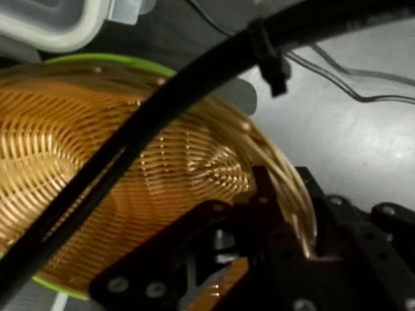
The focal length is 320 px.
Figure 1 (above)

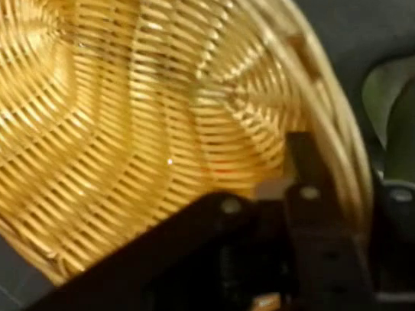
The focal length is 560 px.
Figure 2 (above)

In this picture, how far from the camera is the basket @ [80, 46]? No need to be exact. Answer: 231 mm.
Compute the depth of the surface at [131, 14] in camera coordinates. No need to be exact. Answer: 212 mm.
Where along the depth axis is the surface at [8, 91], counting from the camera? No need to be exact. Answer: 229 mm.
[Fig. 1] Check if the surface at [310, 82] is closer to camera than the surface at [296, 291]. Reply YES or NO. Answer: NO.
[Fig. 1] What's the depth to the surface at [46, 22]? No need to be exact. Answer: 178 mm.
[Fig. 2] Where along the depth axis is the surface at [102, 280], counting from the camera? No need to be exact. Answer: 99 mm.
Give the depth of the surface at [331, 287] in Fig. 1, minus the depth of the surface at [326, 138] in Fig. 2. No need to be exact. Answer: -43 mm.
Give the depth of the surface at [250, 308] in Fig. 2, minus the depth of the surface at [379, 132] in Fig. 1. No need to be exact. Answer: -149 mm.
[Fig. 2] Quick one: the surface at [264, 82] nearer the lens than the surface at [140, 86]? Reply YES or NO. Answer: YES.
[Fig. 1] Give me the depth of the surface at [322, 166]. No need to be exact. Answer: 302 mm.
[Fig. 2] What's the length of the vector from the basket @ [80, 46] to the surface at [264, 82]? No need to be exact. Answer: 84 mm.
